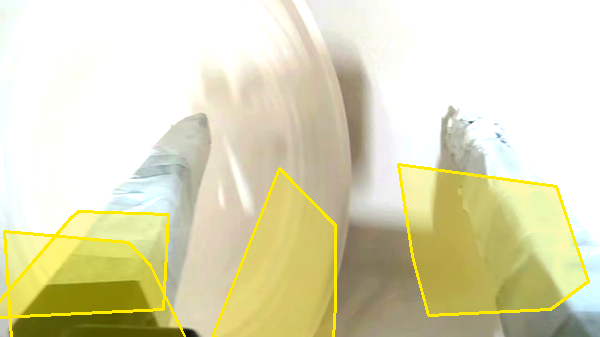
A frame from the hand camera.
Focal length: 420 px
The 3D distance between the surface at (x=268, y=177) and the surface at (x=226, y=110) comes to 3.1 centimetres.
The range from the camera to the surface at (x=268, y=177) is 14.9 centimetres.
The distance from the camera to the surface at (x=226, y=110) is 15.6 centimetres.
